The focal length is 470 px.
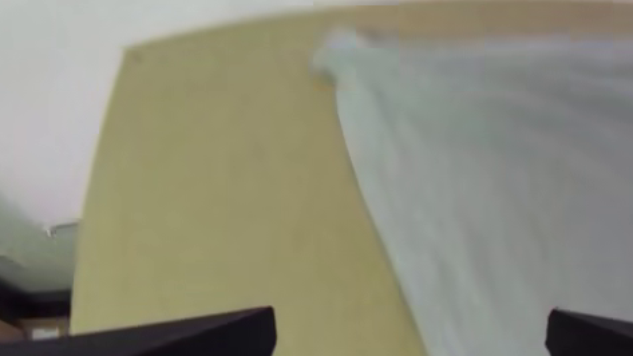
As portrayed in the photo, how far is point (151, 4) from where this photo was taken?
1.661ft

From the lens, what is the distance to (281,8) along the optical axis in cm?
53.0

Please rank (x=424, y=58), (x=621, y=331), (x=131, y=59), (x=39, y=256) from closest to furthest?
(x=621, y=331) → (x=424, y=58) → (x=131, y=59) → (x=39, y=256)

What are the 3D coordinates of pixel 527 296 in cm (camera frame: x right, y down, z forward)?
(15.7, 9.0, 31.5)

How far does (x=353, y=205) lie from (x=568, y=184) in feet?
0.616

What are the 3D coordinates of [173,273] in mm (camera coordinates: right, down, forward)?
(-122, 77, 371)

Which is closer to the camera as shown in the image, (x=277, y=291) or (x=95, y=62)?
(x=277, y=291)

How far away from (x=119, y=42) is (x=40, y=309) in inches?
42.33

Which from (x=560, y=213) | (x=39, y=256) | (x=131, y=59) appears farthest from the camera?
(x=39, y=256)

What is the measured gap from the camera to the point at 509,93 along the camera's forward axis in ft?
1.378

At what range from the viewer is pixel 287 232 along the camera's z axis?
1.230 feet

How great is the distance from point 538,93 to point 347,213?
0.228 meters

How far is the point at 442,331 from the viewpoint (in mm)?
314

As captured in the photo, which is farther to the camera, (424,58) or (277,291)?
(424,58)

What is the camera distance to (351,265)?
1.154ft

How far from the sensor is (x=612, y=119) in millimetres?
388

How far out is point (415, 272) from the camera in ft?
1.118

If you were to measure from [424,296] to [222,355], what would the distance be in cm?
27.2

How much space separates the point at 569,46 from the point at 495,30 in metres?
0.087

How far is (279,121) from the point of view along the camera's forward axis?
17.24 inches

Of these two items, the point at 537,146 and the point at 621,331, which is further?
the point at 537,146

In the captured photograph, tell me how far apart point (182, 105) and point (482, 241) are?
32.5 centimetres

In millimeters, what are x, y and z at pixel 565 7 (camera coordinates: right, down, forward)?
(297, -219, 486)
